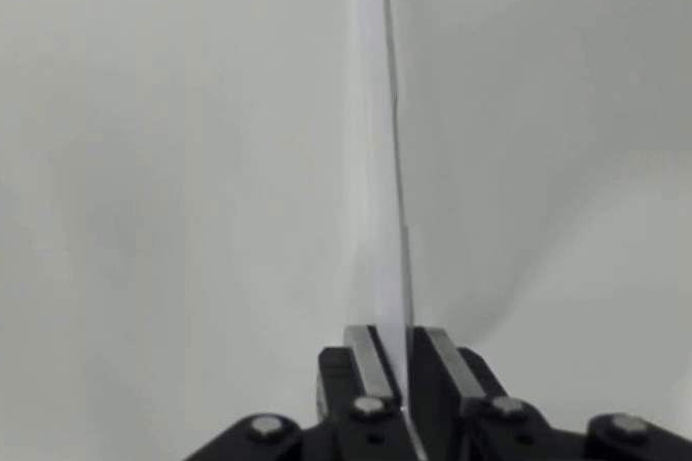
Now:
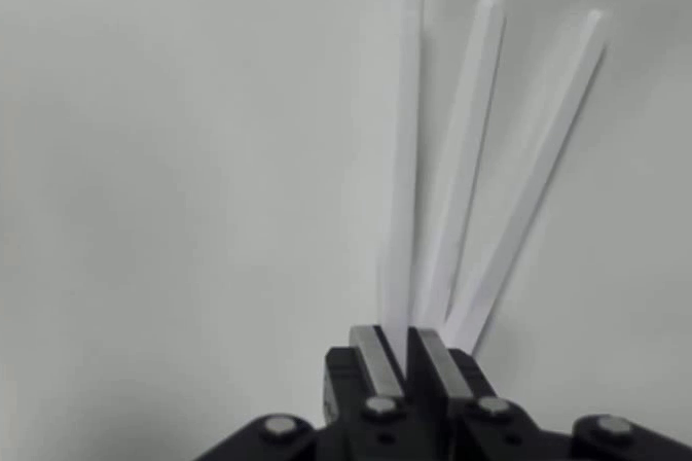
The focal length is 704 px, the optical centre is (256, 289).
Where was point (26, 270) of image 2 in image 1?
[277, 376]
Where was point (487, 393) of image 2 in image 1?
on the gripper
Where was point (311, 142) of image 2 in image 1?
[591, 238]
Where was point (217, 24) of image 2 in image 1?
[500, 121]
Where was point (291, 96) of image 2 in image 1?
[574, 191]
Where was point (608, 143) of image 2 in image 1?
out of view
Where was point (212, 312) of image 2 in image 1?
hidden
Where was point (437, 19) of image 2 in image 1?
out of view
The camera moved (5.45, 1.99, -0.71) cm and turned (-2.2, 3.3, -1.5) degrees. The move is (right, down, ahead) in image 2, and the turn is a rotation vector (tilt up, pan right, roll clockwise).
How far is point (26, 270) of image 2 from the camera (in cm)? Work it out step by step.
Same point in image 1: (277, 376)
Lens distortion: small
Without the rotation = (277, 376) rotated by (2.2, -3.3, 1.5) degrees = (235, 349)
Disparity in x = 235 - 26 = 209 px
Pixels from centre = 235 - 256 = -21 px
Depth = (focal length * move right - pixels from centre * move ahead) / disparity = (704 * 5.45 - (-21) * (-0.71)) / 209 = (3836.8 - 14.91) / 209 = 3821.89 / 209 = 18.3 cm
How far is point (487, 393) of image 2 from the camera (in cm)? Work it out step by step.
Same point in image 1: it moves with the camera, so can't triangulate
Estimated depth ≈ 13.7 cm
